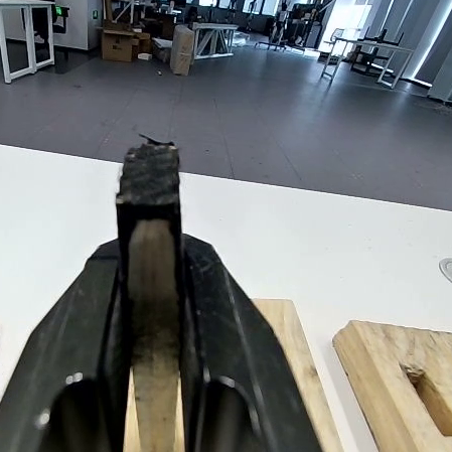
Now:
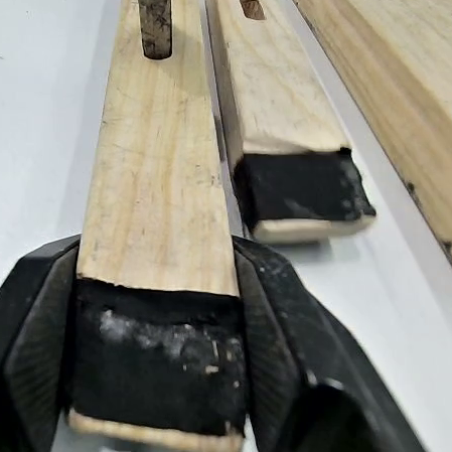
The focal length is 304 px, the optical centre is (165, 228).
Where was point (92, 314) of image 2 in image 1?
moved
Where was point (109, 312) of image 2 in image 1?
moved
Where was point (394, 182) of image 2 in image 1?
out of view
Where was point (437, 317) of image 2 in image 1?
out of view
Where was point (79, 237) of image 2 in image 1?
out of view
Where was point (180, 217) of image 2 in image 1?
out of view
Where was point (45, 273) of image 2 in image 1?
on the gripper
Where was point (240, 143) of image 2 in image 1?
out of view
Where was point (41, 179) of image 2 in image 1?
out of view
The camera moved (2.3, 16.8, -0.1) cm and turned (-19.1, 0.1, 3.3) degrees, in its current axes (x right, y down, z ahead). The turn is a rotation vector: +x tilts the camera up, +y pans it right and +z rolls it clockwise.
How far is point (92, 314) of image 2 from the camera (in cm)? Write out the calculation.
Match in image 1: it moved, so can't triangulate
Depth ~ 7.2 cm
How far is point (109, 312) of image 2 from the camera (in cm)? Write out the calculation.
Match in image 1: it moved, so can't triangulate
Depth ~ 7.1 cm
